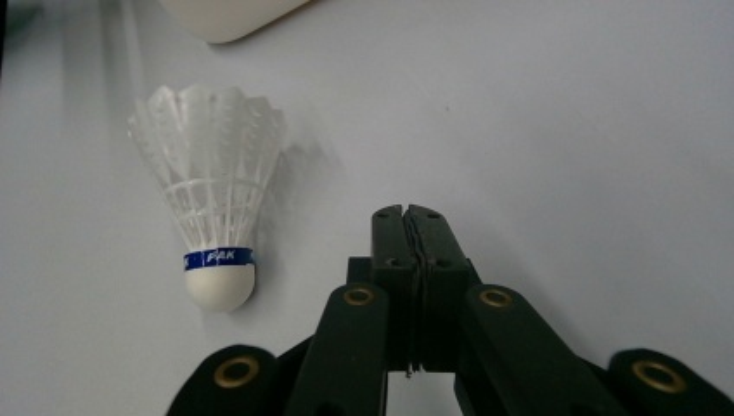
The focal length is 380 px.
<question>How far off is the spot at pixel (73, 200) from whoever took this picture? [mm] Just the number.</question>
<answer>214</answer>
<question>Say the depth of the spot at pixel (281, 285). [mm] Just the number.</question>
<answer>154</answer>
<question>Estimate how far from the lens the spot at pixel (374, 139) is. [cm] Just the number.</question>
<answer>17.6</answer>
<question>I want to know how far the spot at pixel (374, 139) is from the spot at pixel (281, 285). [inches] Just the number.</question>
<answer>3.0</answer>
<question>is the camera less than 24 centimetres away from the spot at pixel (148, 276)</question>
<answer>Yes</answer>
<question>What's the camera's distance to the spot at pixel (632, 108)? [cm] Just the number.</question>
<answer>15.0</answer>
